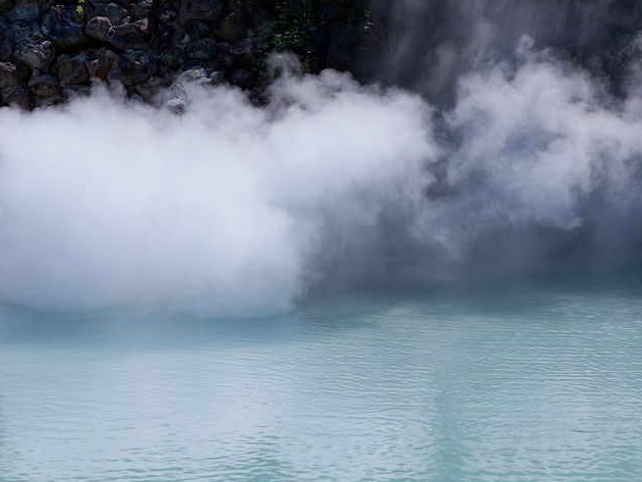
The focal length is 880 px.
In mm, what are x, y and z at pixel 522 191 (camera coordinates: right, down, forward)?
(1901, -472, 8371)

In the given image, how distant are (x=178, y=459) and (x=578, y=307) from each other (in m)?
3.50

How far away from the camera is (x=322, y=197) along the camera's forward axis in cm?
763

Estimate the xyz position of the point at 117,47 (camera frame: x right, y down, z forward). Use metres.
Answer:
(-2.06, -1.96, 8.81)

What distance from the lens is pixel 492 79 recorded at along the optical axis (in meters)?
9.08

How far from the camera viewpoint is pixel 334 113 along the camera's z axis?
8.05 meters

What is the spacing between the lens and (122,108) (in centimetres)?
864

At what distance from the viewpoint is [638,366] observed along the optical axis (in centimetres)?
473

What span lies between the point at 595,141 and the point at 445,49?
6.04 ft

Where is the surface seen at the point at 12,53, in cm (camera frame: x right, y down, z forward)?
(-313, -190, 880)

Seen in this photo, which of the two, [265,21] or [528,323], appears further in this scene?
[265,21]

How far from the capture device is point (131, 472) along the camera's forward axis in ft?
11.2

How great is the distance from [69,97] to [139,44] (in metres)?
0.89

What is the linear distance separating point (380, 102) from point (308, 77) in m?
0.76

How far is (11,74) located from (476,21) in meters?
4.89

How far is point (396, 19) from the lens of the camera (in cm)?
928

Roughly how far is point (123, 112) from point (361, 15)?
8.84ft

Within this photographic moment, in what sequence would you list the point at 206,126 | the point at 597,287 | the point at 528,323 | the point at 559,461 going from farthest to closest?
the point at 206,126 → the point at 597,287 → the point at 528,323 → the point at 559,461

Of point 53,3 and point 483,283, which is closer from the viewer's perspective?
point 483,283

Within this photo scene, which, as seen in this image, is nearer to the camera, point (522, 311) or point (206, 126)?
point (522, 311)

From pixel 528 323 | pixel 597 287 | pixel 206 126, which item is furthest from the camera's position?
pixel 206 126

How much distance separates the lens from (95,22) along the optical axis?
8.80m

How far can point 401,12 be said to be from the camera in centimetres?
930
